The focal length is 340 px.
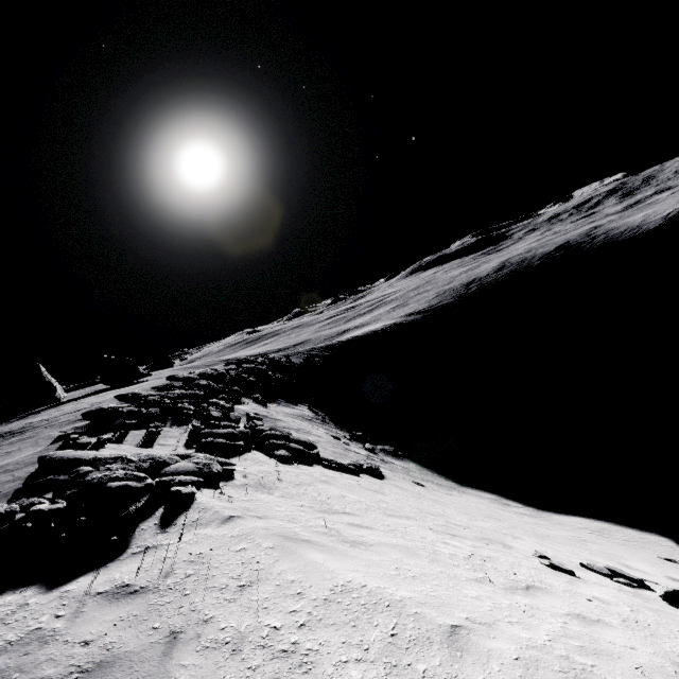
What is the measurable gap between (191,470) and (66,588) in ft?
12.8

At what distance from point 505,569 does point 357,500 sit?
14.6 ft

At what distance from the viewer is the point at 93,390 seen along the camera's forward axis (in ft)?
199

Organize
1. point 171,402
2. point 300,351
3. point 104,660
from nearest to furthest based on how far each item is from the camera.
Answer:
point 104,660
point 171,402
point 300,351

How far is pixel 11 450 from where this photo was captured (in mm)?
13750

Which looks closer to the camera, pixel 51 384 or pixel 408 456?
pixel 408 456

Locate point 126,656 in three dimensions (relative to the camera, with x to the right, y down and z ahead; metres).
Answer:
(-2.18, 3.24, 3.47)

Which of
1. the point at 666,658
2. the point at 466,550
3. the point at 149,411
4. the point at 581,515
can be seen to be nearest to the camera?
the point at 666,658

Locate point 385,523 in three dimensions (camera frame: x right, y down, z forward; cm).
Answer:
(117, 465, 858)

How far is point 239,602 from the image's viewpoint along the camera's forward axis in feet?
13.8

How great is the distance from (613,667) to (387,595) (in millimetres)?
2444

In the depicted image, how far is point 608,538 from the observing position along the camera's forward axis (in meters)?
16.0

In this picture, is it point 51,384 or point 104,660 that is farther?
point 51,384

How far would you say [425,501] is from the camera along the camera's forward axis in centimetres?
1405

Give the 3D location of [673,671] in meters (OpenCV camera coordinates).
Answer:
(3.87, 3.85, 3.94)

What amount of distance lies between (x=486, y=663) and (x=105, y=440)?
1216 cm

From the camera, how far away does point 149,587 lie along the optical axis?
4.48 metres

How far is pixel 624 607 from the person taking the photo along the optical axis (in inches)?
245

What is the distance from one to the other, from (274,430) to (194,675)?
12.9 meters

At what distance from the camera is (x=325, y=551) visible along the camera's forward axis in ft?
18.0

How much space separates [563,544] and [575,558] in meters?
2.78

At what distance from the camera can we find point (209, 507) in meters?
6.71

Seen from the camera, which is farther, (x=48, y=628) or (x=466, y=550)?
(x=466, y=550)
